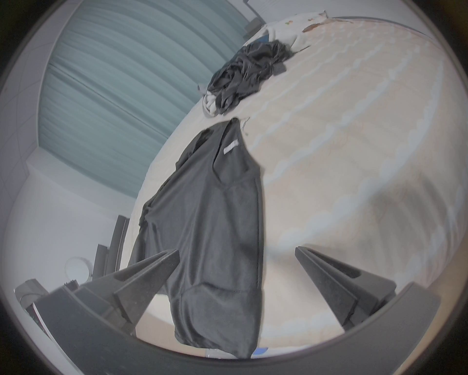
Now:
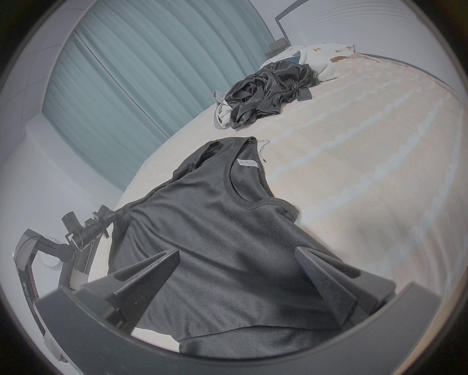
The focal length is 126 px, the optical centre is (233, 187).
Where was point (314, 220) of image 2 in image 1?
[286, 170]
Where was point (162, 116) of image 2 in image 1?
[157, 119]
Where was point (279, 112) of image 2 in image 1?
[258, 90]
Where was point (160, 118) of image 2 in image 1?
[155, 121]
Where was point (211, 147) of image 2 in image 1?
[203, 135]
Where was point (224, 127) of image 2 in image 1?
[213, 114]
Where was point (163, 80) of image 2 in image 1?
[149, 85]
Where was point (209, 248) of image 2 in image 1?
[210, 213]
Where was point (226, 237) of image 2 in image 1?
[221, 200]
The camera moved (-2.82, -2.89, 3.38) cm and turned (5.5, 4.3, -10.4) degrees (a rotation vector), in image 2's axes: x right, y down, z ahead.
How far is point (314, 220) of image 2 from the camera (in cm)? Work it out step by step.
Match in image 1: (286, 170)
Lens distortion: too large to triangulate
Estimated depth ≈ 11.2 cm
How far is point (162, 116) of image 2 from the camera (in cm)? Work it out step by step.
Match in image 1: (157, 119)
Lens distortion: too large to triangulate
Estimated depth ≈ 130.8 cm
